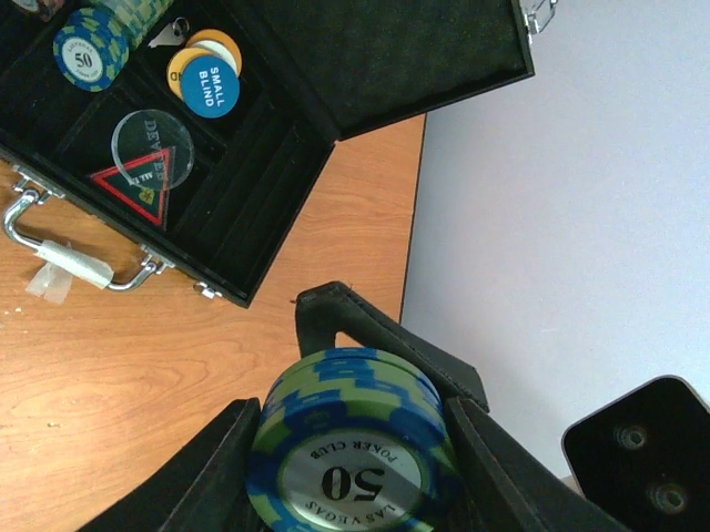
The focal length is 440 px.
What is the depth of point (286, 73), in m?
0.40
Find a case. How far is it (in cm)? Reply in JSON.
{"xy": [336, 71], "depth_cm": 41.4}
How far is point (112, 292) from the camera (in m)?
0.34
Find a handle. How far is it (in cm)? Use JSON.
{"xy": [84, 266], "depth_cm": 31.3}
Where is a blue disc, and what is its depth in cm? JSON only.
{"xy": [211, 82], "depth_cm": 35.7}
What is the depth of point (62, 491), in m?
0.34
